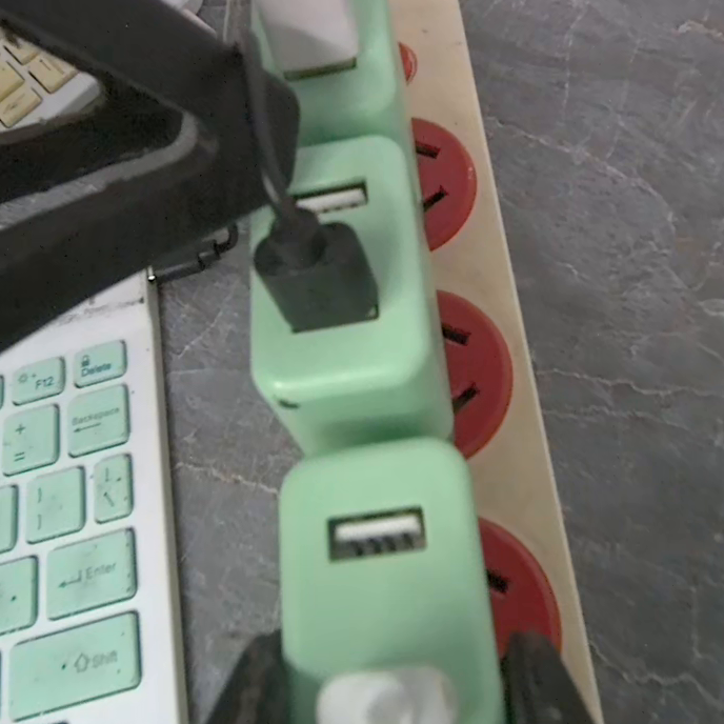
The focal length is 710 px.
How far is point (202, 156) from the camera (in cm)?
9.4
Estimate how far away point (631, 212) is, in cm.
19.0
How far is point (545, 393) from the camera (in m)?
0.17
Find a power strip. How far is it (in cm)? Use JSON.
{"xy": [497, 423], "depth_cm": 12.8}
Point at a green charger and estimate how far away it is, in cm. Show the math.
Pixel: (378, 524)
Edges: (282, 642), (491, 629)
Size in the image = √((491 - 282)² + (642 - 629)²) = 209 px
Physical size ≈ 2.5 cm
Distance = focal length × physical size / size in the image = 710 × 2.5 / 209 = 8.5 cm
